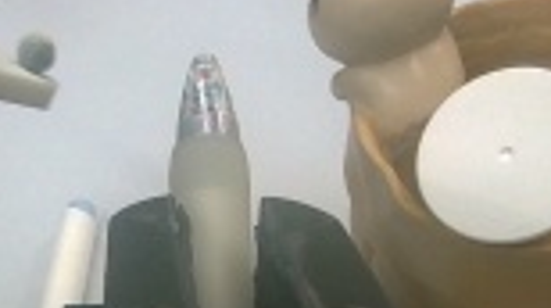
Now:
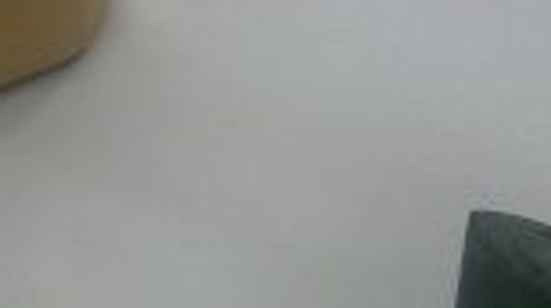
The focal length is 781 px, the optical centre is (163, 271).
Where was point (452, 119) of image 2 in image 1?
out of view
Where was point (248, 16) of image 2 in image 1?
out of view
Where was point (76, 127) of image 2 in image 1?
out of view
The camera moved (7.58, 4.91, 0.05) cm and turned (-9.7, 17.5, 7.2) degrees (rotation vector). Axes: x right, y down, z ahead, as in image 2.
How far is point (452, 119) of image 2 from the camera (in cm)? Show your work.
In image 1: out of view, so can't triangulate
Depth by eye ≈ 16.8 cm
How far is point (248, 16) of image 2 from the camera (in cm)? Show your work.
In image 1: out of view, so can't triangulate
Depth by eye ≈ 19.3 cm
